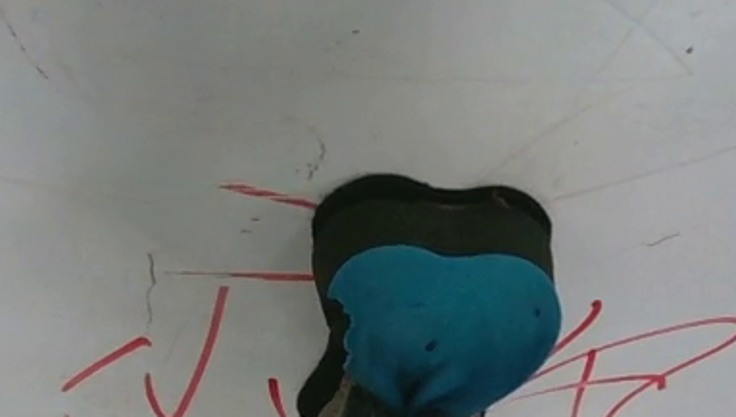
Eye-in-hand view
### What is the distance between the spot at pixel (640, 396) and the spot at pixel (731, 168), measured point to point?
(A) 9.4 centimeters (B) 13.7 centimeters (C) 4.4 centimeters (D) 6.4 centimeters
D

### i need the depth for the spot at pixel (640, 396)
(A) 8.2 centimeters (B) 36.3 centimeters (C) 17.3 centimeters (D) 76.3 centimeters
C

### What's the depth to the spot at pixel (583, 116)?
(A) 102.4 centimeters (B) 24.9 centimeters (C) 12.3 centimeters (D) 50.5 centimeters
C

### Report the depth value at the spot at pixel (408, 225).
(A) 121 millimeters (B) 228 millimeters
A

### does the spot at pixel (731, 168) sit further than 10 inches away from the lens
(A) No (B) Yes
A

